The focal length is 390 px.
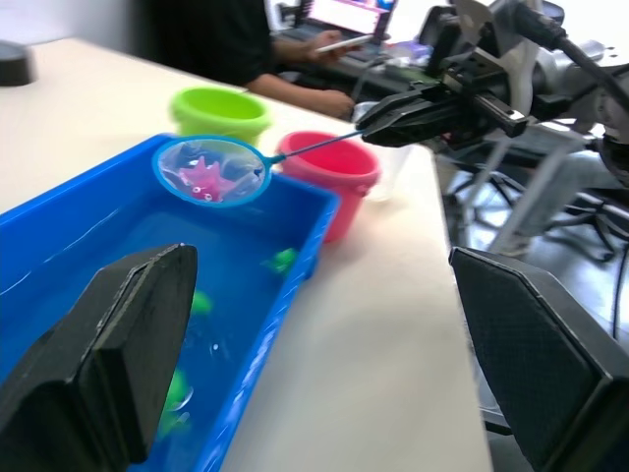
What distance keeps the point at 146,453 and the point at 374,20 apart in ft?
4.874

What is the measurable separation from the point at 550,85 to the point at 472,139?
70 mm

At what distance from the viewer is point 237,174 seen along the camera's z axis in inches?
11.08

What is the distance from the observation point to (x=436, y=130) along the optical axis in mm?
276

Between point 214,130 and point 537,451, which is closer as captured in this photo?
point 537,451

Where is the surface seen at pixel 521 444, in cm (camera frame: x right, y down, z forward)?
(3.9, 3.9, 7.2)

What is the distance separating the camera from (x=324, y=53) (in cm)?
107.7

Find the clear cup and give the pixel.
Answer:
(393,165)

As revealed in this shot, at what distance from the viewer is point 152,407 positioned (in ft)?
0.230

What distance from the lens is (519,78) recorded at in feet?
0.888

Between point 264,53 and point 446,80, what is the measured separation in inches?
33.13

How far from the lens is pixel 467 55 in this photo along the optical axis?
296 mm

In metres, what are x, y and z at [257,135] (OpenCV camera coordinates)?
(-0.059, -0.105, 0.393)

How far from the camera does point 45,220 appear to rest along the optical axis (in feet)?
0.831

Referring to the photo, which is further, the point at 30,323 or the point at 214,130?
the point at 214,130

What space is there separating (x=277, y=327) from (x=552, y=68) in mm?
271

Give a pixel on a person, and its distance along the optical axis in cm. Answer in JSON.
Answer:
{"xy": [295, 48], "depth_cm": 109.0}

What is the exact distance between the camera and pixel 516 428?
7.3 cm

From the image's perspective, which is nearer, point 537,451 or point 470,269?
point 537,451
